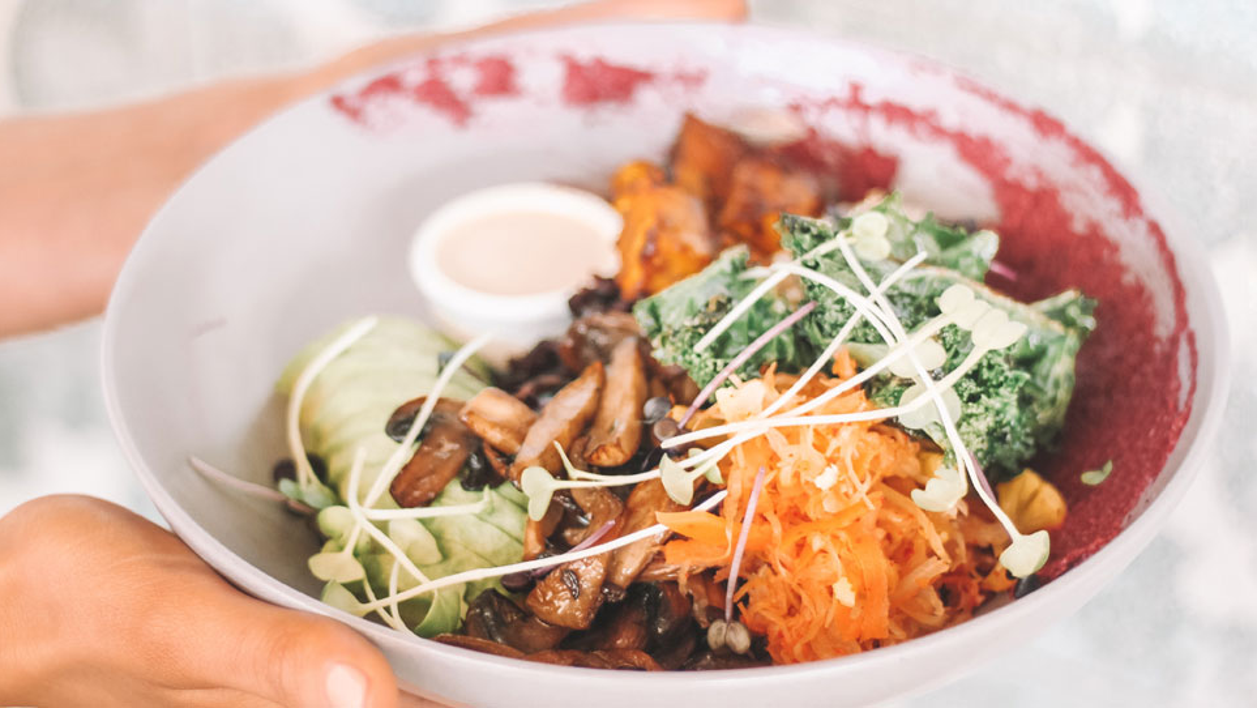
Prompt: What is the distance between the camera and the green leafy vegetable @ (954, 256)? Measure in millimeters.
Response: 295 mm

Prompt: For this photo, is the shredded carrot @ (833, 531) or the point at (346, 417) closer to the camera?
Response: the shredded carrot @ (833, 531)

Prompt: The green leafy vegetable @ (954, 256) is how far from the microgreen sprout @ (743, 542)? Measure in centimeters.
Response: 9.3 cm

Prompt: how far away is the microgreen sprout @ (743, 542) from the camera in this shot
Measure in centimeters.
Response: 24.7 cm

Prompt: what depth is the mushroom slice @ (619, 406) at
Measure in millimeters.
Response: 281 mm

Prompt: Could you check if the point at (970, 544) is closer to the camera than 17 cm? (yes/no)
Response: no

